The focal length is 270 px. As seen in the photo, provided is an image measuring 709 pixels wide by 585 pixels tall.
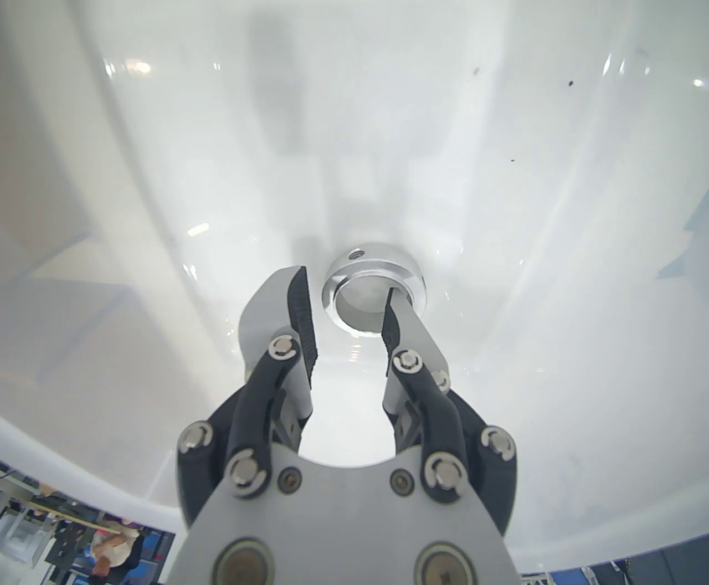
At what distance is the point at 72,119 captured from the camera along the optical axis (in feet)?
0.326

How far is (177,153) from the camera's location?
0.106 m

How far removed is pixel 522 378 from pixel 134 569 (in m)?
5.016

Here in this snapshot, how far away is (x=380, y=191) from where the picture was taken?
0.107 metres

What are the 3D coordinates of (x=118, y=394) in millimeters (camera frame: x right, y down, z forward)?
(-135, 58, 150)

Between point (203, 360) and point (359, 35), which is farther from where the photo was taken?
point (203, 360)

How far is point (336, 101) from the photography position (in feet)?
0.292

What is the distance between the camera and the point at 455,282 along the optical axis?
0.131 m

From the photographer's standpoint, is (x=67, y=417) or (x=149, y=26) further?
(x=67, y=417)

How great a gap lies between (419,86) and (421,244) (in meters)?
0.059

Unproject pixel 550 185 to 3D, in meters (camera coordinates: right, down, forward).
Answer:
(0.078, -0.043, 0.097)

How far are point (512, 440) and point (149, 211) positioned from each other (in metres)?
0.172

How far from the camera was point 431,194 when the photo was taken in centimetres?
10.5

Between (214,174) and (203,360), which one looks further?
(203,360)

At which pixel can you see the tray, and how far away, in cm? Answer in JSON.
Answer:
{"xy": [165, 139], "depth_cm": 10.3}

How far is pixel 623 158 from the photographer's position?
87 millimetres

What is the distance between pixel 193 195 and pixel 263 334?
0.242ft

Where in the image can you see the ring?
[387, 263]

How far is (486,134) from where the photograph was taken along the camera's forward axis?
0.294 feet
